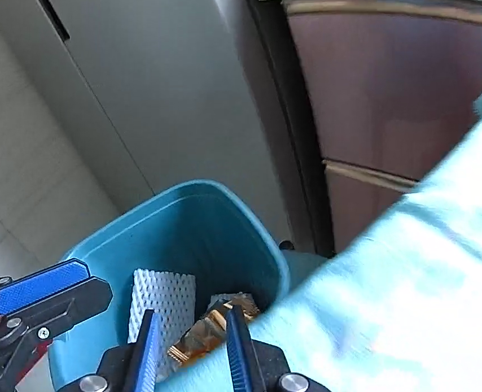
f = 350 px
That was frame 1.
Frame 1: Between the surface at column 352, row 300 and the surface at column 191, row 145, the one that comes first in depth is the surface at column 352, row 300.
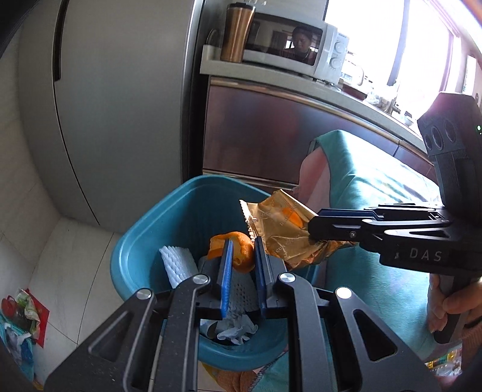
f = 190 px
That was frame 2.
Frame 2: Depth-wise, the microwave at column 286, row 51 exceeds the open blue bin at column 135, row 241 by 33.1 cm.
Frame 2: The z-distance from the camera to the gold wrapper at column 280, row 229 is 14.2 cm.
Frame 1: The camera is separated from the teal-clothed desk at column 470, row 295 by 13.0 cm.
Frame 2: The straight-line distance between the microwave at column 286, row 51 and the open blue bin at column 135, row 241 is 70.5 cm.
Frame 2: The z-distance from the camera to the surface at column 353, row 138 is 35.9 cm.
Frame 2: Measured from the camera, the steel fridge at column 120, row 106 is 37.8 cm away.
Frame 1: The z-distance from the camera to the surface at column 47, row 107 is 110.1 cm.
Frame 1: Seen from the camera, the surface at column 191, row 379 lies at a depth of 14.3 cm.
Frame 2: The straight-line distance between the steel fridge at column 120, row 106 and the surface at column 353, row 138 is 59.4 cm.
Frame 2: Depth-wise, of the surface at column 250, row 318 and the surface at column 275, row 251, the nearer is the surface at column 275, row 251.
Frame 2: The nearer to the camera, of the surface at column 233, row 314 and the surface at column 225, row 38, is the surface at column 233, row 314.
